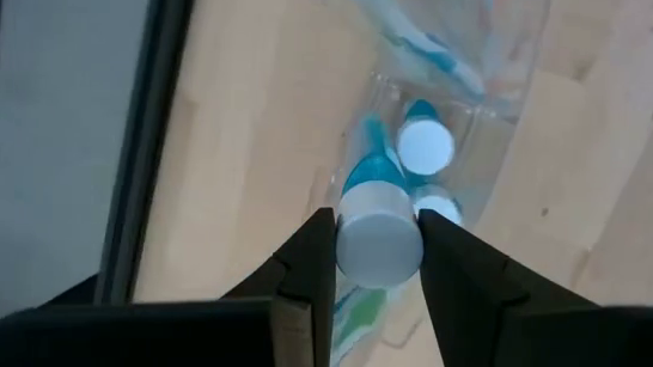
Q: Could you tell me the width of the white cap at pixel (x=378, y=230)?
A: 2.0 centimeters
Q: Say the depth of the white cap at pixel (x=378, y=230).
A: 9.1 centimeters
